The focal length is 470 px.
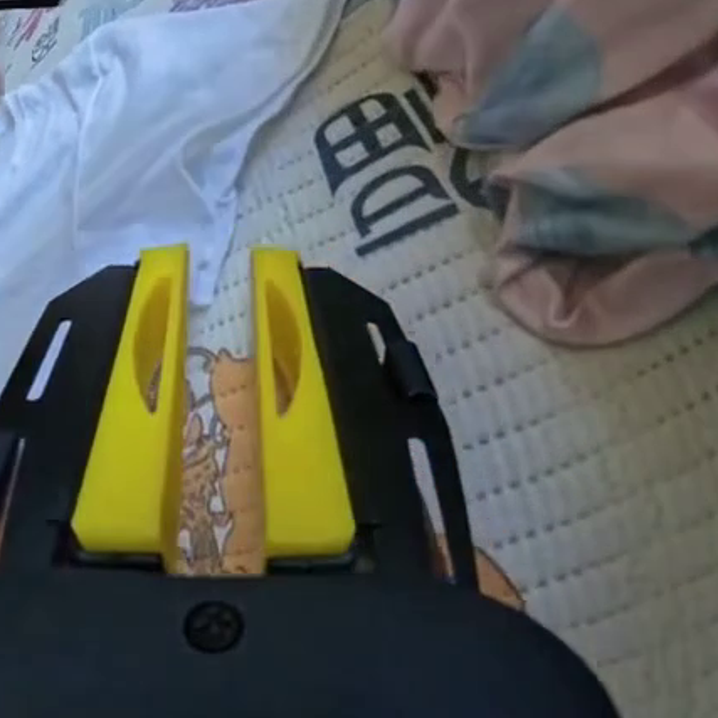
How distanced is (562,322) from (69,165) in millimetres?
272

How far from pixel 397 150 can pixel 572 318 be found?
0.256 feet

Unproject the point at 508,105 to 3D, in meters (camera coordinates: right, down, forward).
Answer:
(0.041, -0.060, 0.108)

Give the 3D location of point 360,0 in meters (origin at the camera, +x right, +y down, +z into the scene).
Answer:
(0.010, -0.149, 0.166)

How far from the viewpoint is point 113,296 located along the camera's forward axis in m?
0.087

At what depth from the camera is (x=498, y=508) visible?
0.115m

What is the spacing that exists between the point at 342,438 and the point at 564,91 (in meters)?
0.088

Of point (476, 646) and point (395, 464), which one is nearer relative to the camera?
point (476, 646)

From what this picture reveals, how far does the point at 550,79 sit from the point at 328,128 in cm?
8.8

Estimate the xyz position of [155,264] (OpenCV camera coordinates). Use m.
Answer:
(-0.045, -0.020, 0.097)

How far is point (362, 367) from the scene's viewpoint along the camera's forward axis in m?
0.089

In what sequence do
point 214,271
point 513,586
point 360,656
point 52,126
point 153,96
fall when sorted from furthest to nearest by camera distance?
point 52,126 > point 153,96 > point 214,271 > point 513,586 > point 360,656

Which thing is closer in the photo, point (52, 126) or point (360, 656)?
point (360, 656)

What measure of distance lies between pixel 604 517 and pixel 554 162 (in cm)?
8.0

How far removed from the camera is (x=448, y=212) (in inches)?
5.44

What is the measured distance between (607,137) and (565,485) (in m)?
0.076

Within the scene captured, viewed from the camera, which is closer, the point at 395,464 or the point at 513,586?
the point at 395,464

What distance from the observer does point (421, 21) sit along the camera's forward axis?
0.382 feet

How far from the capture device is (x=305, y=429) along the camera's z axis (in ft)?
0.253

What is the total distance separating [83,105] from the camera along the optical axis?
0.243m

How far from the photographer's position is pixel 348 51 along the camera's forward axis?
6.42 inches

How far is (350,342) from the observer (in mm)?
93

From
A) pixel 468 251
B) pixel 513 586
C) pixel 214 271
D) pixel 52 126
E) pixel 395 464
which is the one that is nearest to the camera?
pixel 395 464
